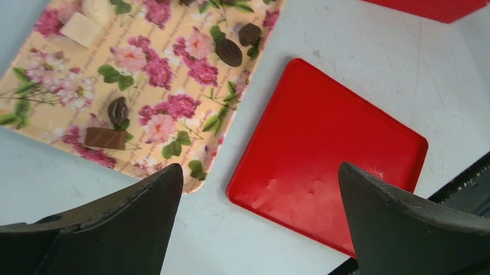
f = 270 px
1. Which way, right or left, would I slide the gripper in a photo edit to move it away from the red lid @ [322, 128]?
Left
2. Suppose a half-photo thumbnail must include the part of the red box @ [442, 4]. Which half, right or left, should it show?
Right
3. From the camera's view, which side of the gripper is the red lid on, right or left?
Right
